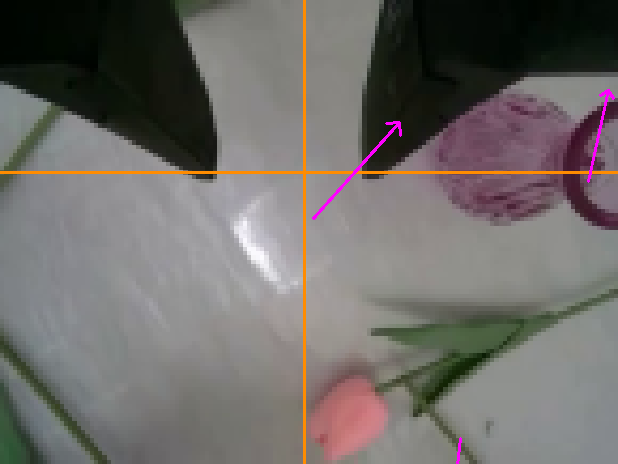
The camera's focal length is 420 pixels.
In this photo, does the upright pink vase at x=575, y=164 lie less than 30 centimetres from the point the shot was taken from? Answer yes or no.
yes
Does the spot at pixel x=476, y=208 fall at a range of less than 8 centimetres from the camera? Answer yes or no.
no
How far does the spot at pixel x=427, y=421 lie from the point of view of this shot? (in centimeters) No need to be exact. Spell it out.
twenty-five centimetres
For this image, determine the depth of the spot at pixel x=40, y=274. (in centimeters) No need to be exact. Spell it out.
twenty-two centimetres
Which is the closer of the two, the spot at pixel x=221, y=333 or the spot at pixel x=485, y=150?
the spot at pixel x=485, y=150
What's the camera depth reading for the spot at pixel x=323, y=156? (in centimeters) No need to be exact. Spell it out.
twenty-two centimetres
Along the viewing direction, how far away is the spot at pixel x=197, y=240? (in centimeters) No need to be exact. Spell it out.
twenty-three centimetres
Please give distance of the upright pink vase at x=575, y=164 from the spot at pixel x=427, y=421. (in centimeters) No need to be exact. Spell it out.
twenty centimetres
